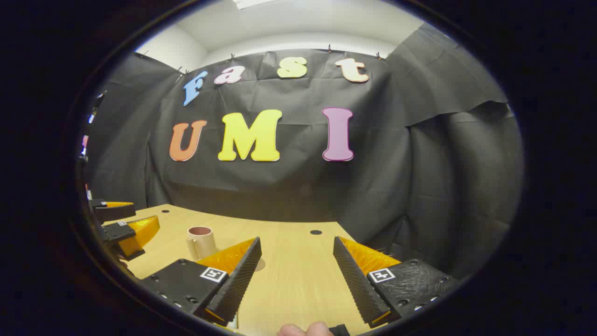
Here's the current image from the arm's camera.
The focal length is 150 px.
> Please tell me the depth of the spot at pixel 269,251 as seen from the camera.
~435 millimeters.
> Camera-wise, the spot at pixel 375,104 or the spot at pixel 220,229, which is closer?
The spot at pixel 220,229.
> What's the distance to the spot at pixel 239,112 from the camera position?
~810 millimeters.
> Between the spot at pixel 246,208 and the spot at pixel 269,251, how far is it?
~377 millimeters.
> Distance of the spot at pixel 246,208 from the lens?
~754 millimeters.
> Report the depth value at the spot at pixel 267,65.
~810 millimeters.
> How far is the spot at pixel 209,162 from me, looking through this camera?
~783 millimeters.
